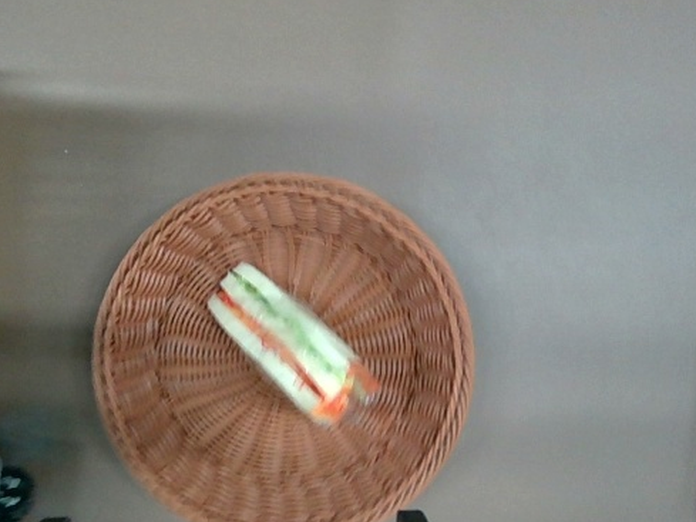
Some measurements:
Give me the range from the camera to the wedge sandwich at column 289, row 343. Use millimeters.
374 millimeters
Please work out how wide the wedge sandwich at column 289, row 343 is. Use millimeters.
52 millimeters
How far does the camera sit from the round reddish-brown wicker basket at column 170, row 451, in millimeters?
459 millimeters
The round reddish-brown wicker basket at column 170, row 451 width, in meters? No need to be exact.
0.29 meters
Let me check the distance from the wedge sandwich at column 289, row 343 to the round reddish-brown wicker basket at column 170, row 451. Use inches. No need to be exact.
6 inches
